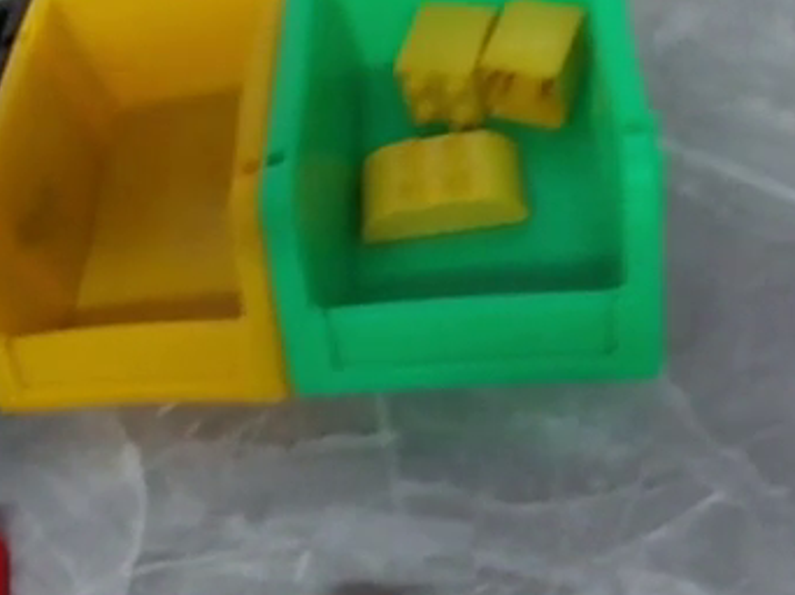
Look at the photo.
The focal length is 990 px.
Operator: Regardless of apparent size in the photo, which is smaller, the yellow plastic bin at <101, 252> or the small yellow lego at <438, 63>?
Robot: the small yellow lego
Operator: I need the yellow plastic bin at <101, 252> at the small yellow lego at <438, 63>. Do I move it left or right in the picture?
Robot: right
Operator: Should the small yellow lego at <438, 63> go down or up in the frame in order to reach the yellow plastic bin at <101, 252>?
Robot: down
